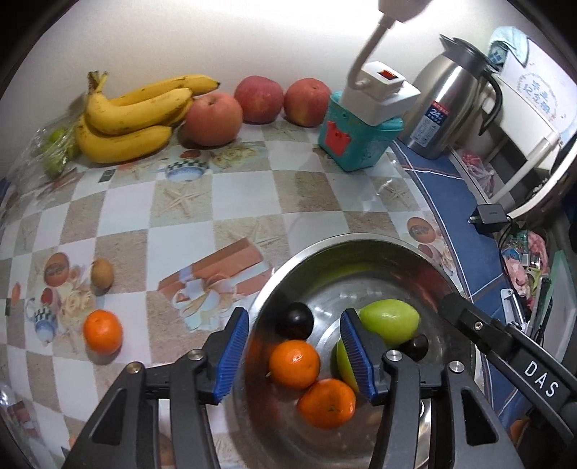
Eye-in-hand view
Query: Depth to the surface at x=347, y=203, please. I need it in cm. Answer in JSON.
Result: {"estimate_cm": 24.2}
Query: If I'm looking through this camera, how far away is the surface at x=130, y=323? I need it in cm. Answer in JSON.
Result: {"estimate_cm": 14.3}
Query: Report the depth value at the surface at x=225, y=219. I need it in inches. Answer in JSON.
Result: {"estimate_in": 7.9}
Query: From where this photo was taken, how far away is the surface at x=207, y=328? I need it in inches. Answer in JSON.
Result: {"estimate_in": 6.2}
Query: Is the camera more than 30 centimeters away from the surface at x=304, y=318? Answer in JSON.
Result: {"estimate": false}
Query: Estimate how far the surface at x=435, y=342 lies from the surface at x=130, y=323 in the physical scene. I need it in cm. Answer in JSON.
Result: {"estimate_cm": 29.6}
